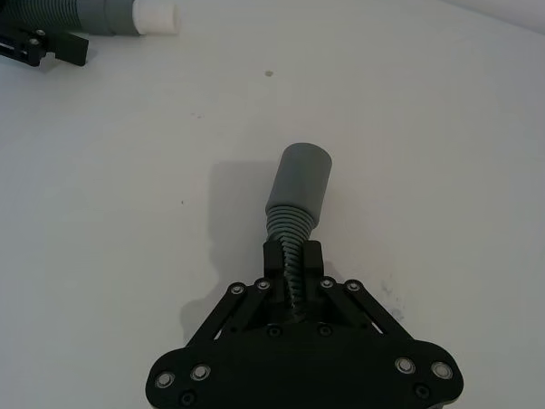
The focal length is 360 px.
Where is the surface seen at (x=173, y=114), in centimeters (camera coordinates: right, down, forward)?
(-6.0, -5.5, 21.7)

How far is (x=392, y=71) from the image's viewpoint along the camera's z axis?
237 mm

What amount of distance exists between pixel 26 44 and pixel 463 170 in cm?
26.2

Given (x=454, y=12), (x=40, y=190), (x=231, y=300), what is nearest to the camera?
(x=231, y=300)

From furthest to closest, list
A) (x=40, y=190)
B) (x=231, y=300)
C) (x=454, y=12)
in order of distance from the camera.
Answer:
1. (x=454, y=12)
2. (x=40, y=190)
3. (x=231, y=300)

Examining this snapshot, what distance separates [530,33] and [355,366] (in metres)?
0.284

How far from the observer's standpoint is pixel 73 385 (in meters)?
0.154

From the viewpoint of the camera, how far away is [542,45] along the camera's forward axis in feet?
0.820

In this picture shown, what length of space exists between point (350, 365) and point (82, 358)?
0.408 ft

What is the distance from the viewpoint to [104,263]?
17.7 cm

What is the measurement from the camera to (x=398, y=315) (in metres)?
0.170

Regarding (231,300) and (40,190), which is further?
(40,190)

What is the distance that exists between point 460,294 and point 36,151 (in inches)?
9.54

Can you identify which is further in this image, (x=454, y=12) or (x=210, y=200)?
(x=454, y=12)

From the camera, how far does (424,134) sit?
0.216 metres

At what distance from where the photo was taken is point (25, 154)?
203mm

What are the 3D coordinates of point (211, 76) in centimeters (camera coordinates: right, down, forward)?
(-3.9, -8.3, 23.1)

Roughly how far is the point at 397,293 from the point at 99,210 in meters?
0.160

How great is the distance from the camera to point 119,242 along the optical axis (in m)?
0.182

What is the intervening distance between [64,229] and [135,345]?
0.072 meters

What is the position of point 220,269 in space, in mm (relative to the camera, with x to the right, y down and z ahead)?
(-26, 32, 178)

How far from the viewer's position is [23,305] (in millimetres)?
168
